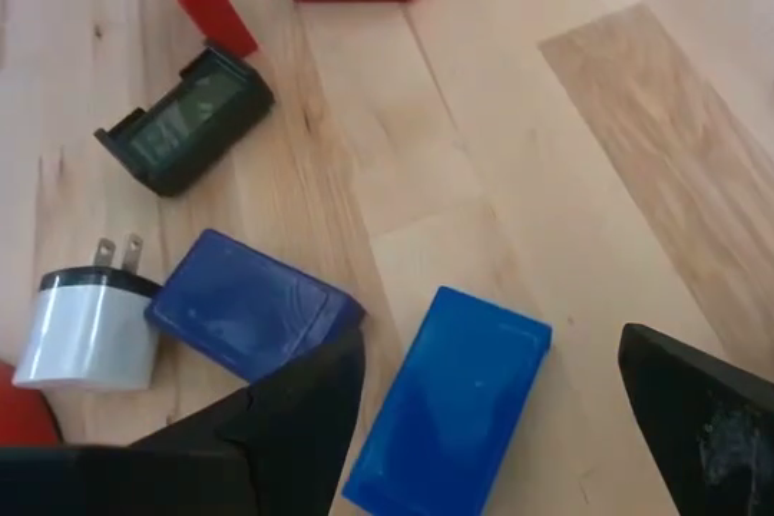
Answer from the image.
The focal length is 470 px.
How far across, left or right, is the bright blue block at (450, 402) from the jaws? Left: 11 mm.
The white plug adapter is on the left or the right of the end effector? Left.
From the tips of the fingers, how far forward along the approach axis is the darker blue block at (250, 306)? 31 mm.
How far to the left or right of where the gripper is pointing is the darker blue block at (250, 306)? Left: 73 mm.
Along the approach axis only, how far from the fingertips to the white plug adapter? 22 mm.
